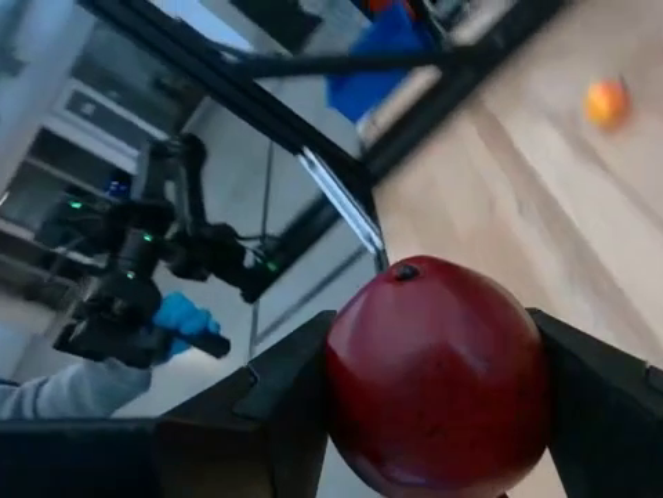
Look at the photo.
Camera depth of the dark red ball at [438, 367] relative to the small orange fruit at [607, 104]: closer.
Vertical direction of the small orange fruit at [607, 104] from the dark red ball at [438, 367] in the frame: up
The dark red ball at [438, 367] is placed, relative to the small orange fruit at [607, 104], to the left in this shot.
